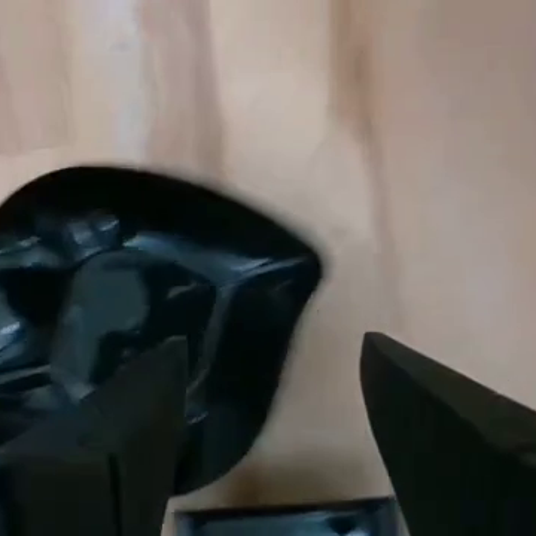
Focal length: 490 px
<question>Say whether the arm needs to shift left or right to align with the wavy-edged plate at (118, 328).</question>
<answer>Horizontally, the wavy-edged plate at (118, 328) is offset from the gripper to the left.</answer>
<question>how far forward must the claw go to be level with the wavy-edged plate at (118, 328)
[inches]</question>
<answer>Along where the gripper points, the separation between its tips and the wavy-edged plate at (118, 328) is 0.8 inches.</answer>
